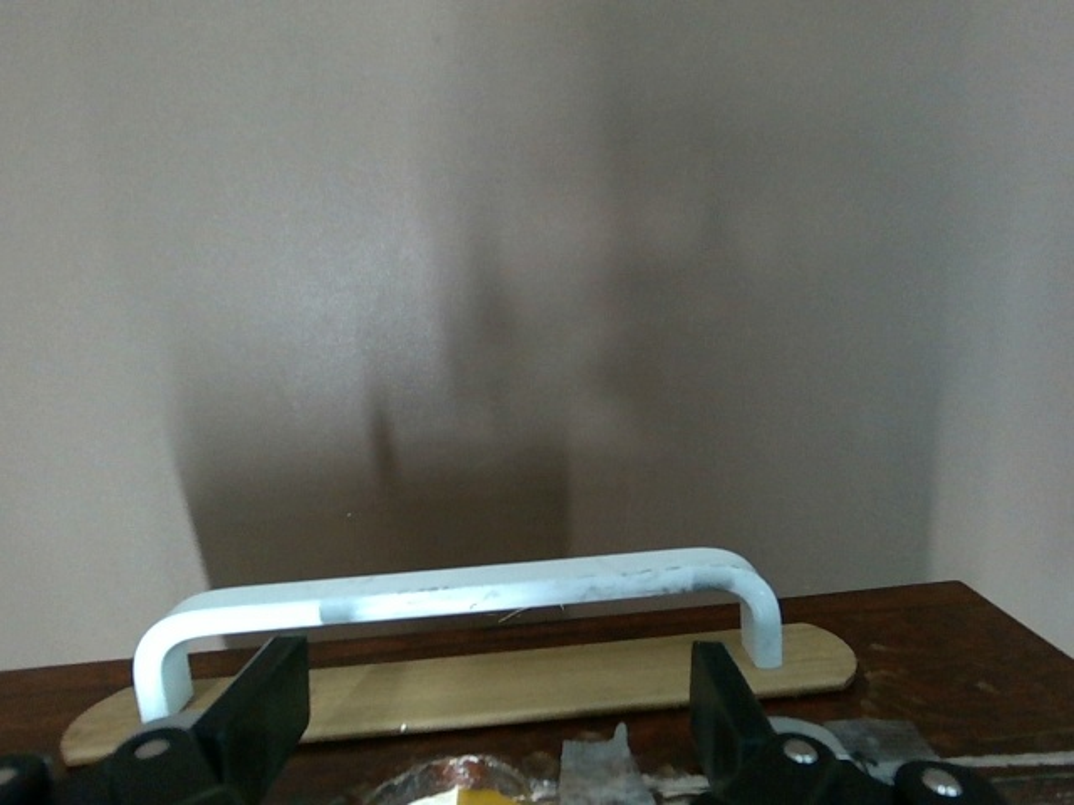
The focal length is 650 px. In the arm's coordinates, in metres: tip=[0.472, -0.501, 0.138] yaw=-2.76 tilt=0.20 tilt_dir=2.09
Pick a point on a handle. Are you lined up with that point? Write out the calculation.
Handle: at (453, 596)
Where the gripper would land: (510, 453)
Error right in the picture ≈ -0.012 m
Error up in the picture ≈ 0.015 m, ignoring height (the point only appears below the landing spot because of the viewpoint)
Picture right, in the arm's axes = (cos(yaw), sin(yaw)) = (cos(-2.76), sin(-2.76)) = (-0.928, -0.372)
Picture up, in the arm's axes = (-sin(yaw), cos(yaw)) = (0.372, -0.928)
Move = error right × picture right + error up × picture up = -0.012 × (-0.928, -0.372) + 0.015 × (0.372, -0.928) = (0.017, -0.009) m
Goal = tip + move = (0.472, -0.501) + (0.017, -0.009) = (0.489, -0.510) m
Distance to move = √(0.017² + (-0.009)²) = 0.019 m
Lined up (within 0.02 m)? 0.019 < 0.02, so yes
